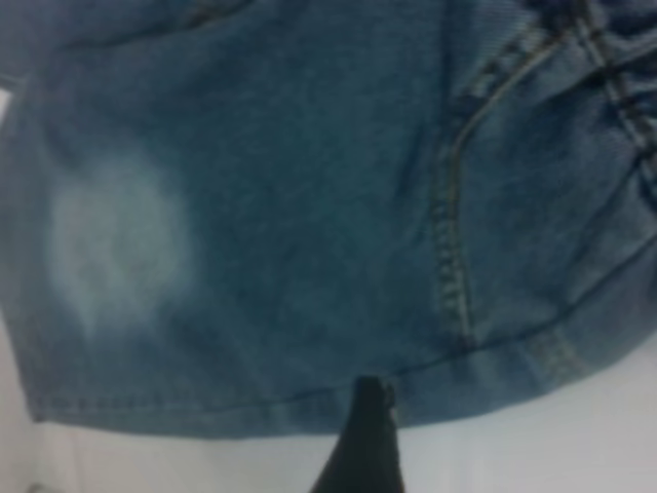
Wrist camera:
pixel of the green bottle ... Green bottle not visible.
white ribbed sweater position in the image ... White ribbed sweater not found.
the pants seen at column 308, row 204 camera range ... 11.5 in.
